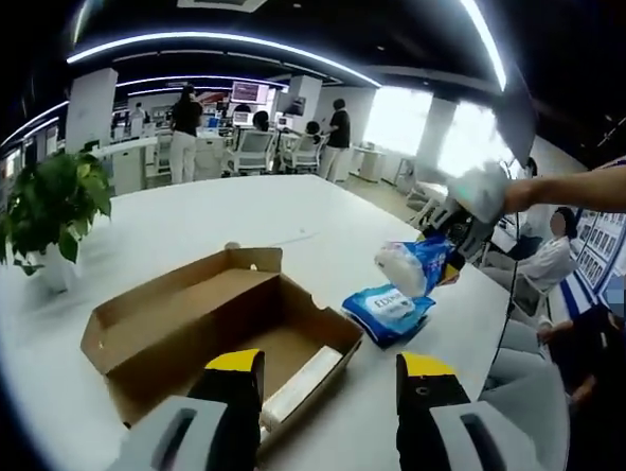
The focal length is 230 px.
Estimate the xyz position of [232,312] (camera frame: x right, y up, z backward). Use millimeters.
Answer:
(-109, -100, -271)

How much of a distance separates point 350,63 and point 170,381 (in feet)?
17.17

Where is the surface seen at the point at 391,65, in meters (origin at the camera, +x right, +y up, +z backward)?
(1.456, 3.447, -3.289)

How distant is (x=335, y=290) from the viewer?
0.45 meters

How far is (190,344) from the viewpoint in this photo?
22.4 centimetres

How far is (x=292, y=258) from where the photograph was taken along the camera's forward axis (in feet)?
1.72

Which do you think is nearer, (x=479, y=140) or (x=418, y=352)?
(x=418, y=352)

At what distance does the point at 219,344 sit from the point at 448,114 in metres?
4.99

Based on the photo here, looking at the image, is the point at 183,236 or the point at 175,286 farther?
the point at 183,236

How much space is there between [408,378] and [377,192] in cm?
406.2

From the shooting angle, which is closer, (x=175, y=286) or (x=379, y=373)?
(x=379, y=373)

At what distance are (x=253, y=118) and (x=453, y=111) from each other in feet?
12.48

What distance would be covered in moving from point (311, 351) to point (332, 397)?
8.0 cm

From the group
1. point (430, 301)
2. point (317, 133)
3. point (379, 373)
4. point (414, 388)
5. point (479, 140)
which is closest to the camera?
point (414, 388)

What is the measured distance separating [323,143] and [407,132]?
7.611ft

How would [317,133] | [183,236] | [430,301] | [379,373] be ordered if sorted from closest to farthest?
1. [379,373]
2. [430,301]
3. [183,236]
4. [317,133]

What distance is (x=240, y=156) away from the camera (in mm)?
2462

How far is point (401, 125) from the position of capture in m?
4.19

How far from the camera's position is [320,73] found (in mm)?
4409

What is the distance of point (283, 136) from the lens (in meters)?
3.37

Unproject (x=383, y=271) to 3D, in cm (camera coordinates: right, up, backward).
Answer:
(9.8, -4.9, -29.6)

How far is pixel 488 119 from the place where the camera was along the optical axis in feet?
9.33

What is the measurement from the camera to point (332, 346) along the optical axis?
296 mm
